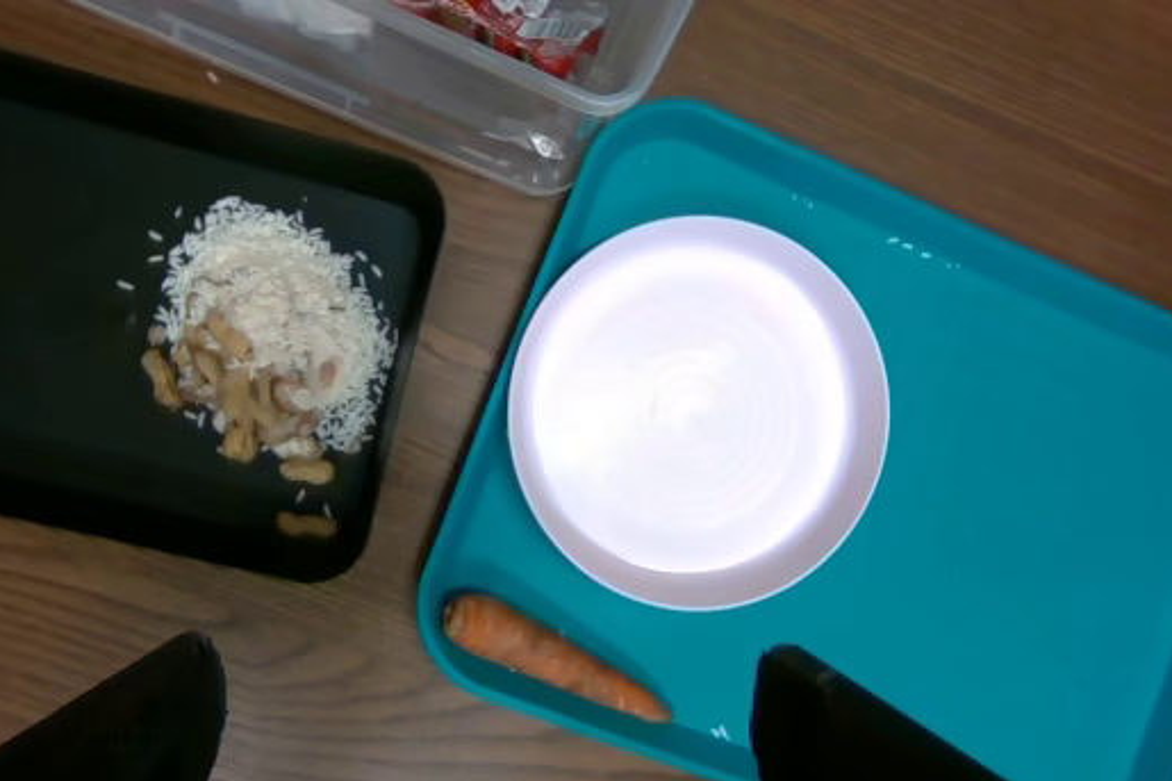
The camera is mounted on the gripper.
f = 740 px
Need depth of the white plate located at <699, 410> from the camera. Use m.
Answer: Approximately 0.368 metres.
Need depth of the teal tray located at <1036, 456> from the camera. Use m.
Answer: Approximately 0.391 metres.
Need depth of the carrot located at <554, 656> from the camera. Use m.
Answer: Approximately 0.344 metres.
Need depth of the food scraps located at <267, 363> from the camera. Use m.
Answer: Approximately 0.338 metres.
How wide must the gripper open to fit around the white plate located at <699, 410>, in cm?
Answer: About 18.6 centimetres, judging by the image.
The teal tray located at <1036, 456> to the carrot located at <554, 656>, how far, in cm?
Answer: Somewhere around 28.1 centimetres.
